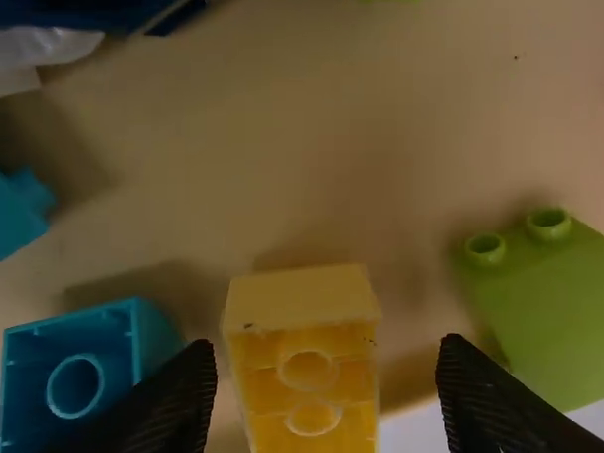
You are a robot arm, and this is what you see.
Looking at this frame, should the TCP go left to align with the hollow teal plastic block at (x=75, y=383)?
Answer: Yes
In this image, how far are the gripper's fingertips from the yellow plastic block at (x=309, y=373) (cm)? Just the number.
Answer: 0.8
